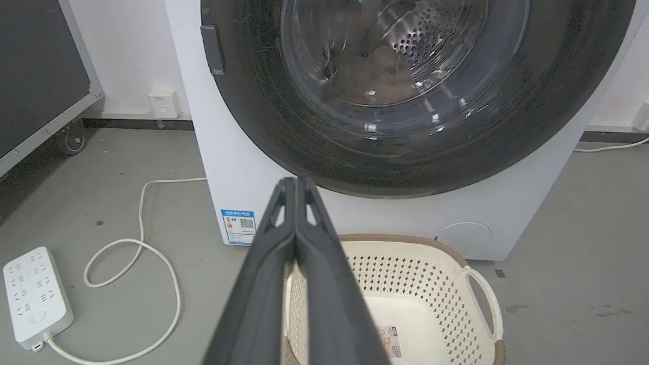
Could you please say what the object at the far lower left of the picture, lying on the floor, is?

It is a white power strip with several sockets and a cord.

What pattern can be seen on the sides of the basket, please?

Rows of small holes

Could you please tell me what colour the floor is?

Grey

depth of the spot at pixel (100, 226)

0.764 m.

